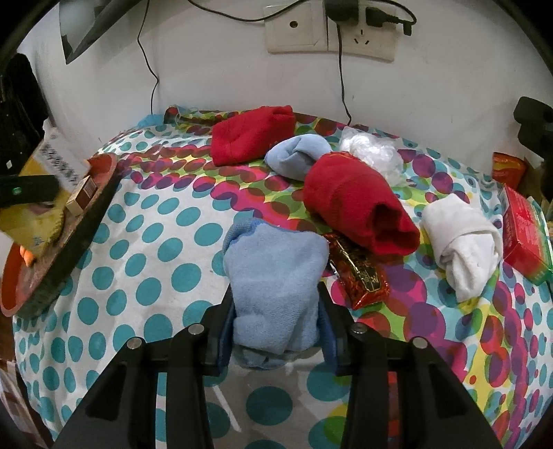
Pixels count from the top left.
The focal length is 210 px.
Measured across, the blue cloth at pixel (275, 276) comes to 0.041m.
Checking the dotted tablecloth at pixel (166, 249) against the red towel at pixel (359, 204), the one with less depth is the red towel.
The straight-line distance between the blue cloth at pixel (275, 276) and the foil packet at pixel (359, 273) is 0.050m.
